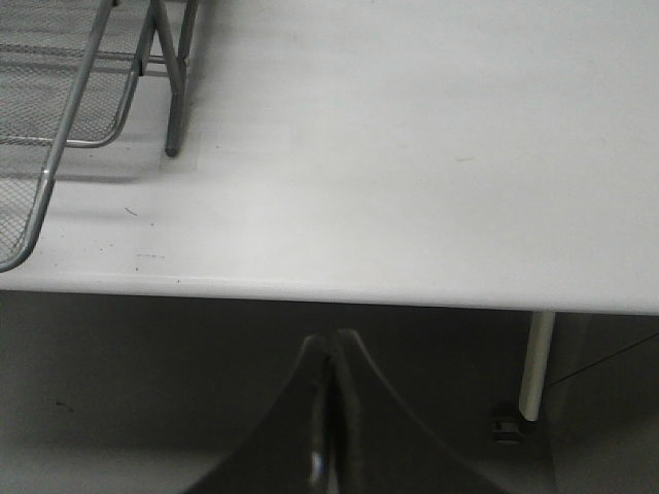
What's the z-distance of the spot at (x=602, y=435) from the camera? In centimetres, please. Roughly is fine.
70 centimetres
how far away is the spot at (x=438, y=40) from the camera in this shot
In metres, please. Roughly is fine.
0.49 metres
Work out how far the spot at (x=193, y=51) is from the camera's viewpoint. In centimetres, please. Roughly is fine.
47 centimetres
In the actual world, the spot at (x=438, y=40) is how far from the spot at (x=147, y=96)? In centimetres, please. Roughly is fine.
28 centimetres
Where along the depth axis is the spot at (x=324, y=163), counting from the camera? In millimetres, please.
421 millimetres
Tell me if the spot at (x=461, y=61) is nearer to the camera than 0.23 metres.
no
